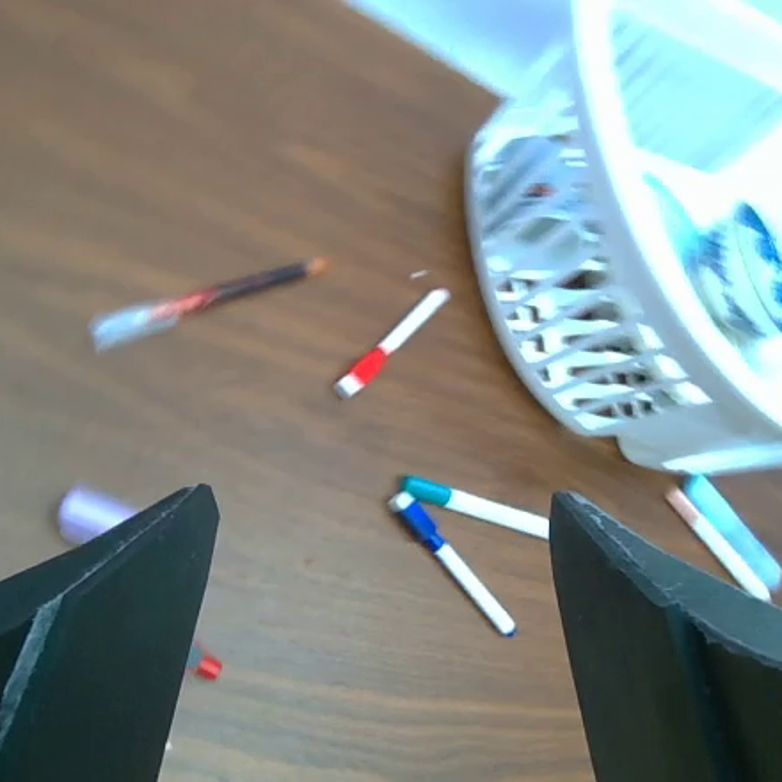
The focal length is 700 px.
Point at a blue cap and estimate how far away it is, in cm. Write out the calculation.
Location: (409, 509)
Endpoints: (396, 496), (441, 544)
Size in pixels = sqrt((441 - 396)^2 + (544 - 496)^2) = 66 px
Physical size ≈ 3.9 cm
Depth = focal length * physical size / size in pixels = 700 * 3.9 / 66 = 41.4 cm
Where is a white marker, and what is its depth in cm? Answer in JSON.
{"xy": [361, 374], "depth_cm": 41.2}
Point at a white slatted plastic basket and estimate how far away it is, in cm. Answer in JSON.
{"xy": [678, 89], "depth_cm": 54.3}
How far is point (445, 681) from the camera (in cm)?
39.1
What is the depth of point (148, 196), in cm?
38.9
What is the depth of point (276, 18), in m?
0.478
